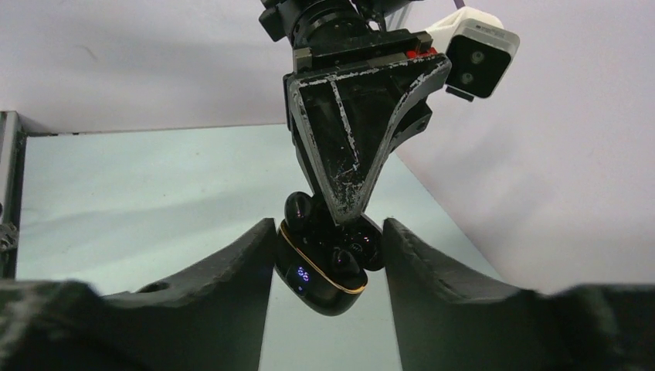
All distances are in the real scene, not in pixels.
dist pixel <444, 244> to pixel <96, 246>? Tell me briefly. The distance of pixel <444, 244> from pixel <96, 246> is about 57.6 cm.
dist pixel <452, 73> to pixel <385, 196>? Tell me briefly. The distance of pixel <452, 73> from pixel <385, 196> is about 46.5 cm.
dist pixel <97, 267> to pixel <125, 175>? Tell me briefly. The distance of pixel <97, 267> from pixel <125, 175> is about 17.3 cm.
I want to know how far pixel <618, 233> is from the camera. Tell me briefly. From the lens, pixel <618, 233> is about 46.9 cm away.
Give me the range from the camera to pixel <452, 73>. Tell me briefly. Along the camera's viewing axis, pixel <452, 73> is 24.1 cm out.
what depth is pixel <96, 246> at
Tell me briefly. The z-distance from the camera to pixel <96, 246> is 44.6 cm.
